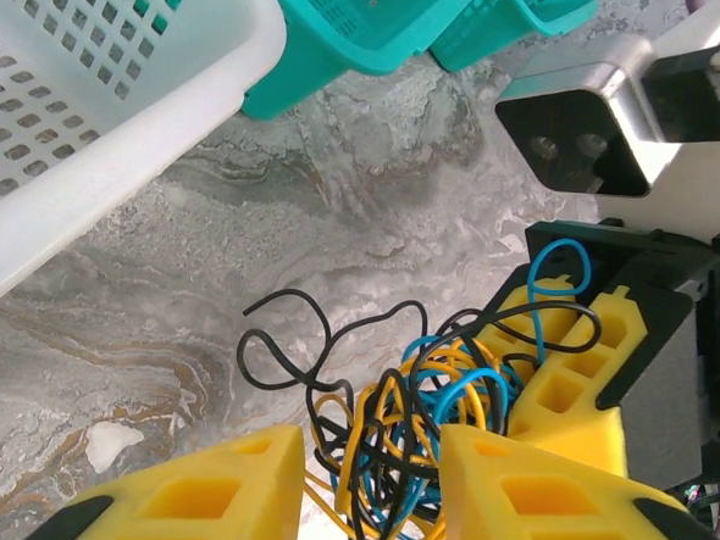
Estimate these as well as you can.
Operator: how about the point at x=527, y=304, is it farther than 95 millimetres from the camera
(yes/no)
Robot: yes
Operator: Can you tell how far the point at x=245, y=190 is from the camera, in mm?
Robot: It's about 287 millimetres away.
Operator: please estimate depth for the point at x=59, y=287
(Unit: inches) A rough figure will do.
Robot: 8 inches, roughly.
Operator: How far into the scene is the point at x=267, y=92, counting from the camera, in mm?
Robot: That's 280 millimetres.
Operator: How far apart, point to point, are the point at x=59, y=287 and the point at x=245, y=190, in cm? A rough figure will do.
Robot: Looks like 11 centimetres.
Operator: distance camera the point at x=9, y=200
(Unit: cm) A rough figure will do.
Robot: 11 centimetres.
